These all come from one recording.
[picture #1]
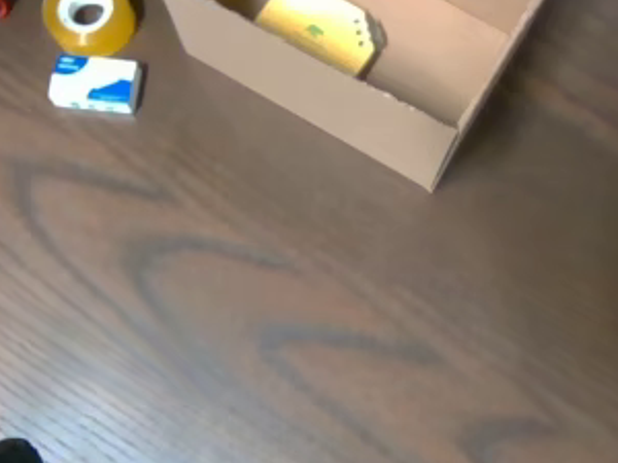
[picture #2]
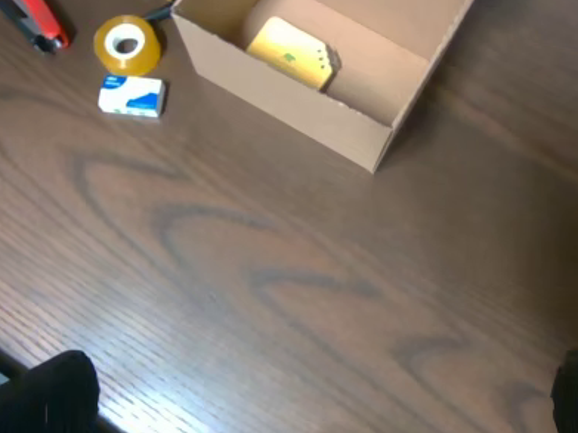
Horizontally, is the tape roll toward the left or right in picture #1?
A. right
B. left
B.
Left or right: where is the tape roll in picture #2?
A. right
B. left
B.
